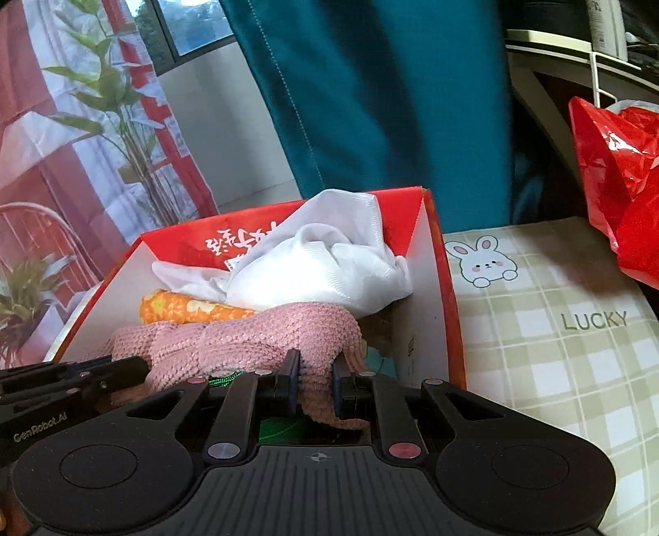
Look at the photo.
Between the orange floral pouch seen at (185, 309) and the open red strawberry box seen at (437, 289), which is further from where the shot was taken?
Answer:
the orange floral pouch
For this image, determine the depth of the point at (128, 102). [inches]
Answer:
roughly 24.4 in
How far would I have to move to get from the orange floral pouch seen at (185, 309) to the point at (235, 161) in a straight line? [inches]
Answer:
roughly 72.8 in
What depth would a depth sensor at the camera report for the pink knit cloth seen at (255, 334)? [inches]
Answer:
roughly 6.0 in
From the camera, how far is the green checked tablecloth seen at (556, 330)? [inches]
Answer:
roughly 8.9 in
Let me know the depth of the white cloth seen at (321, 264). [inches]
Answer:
roughly 7.5 in
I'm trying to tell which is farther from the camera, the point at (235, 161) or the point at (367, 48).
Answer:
the point at (235, 161)
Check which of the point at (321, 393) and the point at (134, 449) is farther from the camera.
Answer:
the point at (321, 393)
